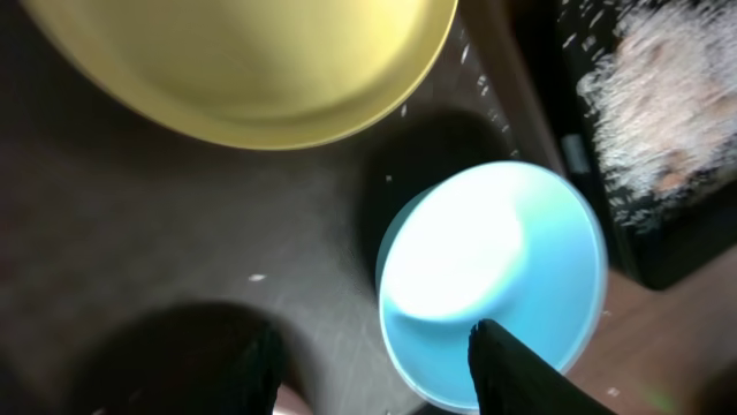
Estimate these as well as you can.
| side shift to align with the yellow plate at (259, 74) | Left by 0.053 metres. |
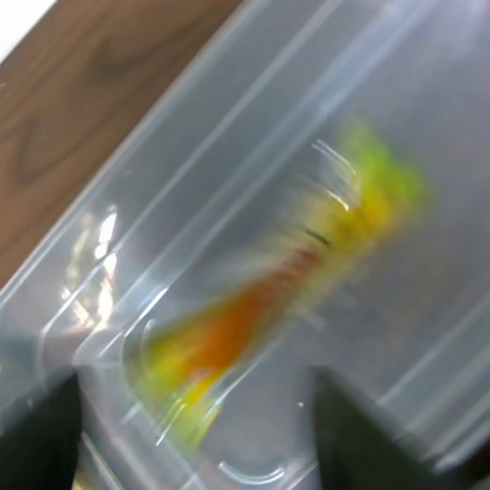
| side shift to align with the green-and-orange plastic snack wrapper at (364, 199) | Right by 0.084 metres. |
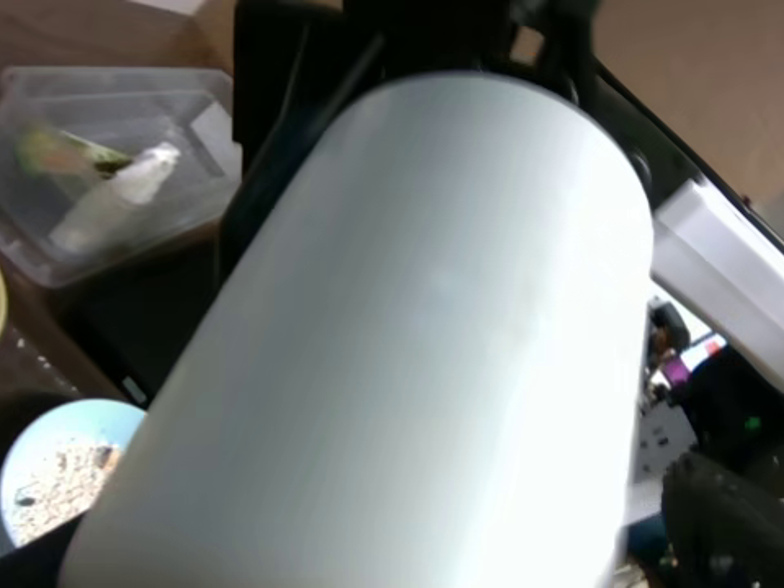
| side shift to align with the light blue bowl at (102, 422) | Left by 0.236 metres. |
